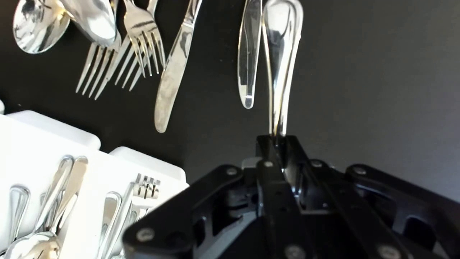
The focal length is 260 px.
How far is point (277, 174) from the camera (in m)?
0.120
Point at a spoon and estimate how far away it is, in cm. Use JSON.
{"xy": [40, 20], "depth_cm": 21.8}
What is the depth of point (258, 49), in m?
0.241
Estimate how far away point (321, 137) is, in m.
0.281
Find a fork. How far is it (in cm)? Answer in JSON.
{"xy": [104, 50], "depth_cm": 23.9}
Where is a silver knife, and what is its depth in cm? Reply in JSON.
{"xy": [176, 62], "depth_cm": 24.4}
